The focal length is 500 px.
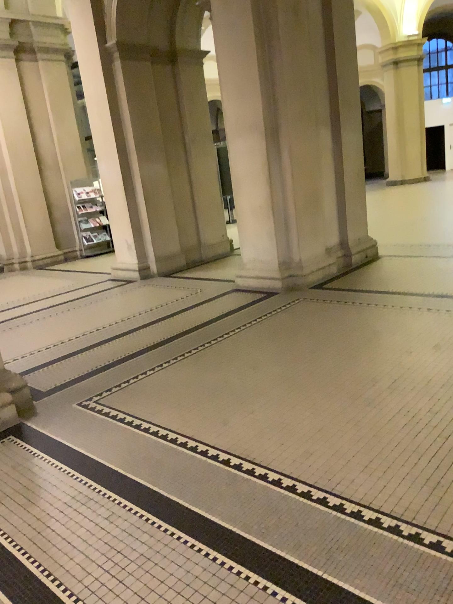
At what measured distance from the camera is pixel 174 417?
3023 millimetres

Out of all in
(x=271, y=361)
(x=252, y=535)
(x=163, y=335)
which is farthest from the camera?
(x=163, y=335)

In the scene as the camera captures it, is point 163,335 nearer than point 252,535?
No

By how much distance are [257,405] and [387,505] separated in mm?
1113

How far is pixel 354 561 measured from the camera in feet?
5.81

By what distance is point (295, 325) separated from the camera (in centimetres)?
435

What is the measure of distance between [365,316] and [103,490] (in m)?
2.78

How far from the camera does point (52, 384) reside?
377cm

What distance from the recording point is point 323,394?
10.0ft

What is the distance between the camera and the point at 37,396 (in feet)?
11.8

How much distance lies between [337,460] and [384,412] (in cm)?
52

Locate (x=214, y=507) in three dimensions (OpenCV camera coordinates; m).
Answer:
(-0.05, 0.91, 2.16)

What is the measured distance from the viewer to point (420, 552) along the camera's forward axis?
1.77 m

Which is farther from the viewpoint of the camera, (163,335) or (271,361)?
(163,335)

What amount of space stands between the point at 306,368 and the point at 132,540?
1.78 m

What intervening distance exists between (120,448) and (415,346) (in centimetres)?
215

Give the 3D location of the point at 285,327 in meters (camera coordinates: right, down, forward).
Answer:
(0.52, 0.28, 4.33)

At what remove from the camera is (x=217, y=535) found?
1989mm

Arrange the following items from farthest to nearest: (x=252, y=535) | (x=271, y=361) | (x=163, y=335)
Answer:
1. (x=163, y=335)
2. (x=271, y=361)
3. (x=252, y=535)

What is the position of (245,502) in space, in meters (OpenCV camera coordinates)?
(0.09, 0.90, 2.17)

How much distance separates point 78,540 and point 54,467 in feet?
2.11

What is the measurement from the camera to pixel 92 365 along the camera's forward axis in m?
4.05
